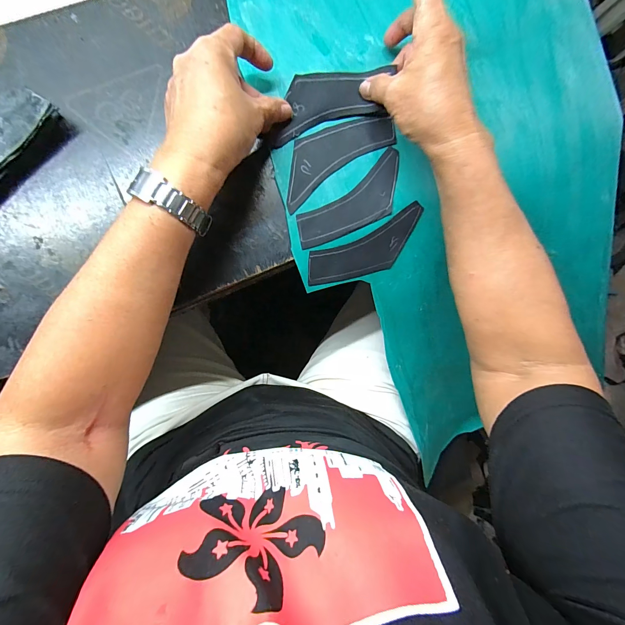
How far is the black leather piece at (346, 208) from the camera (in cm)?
30.9
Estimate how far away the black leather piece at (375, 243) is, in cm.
32.3
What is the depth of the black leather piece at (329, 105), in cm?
30.0
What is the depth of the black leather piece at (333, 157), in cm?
30.6
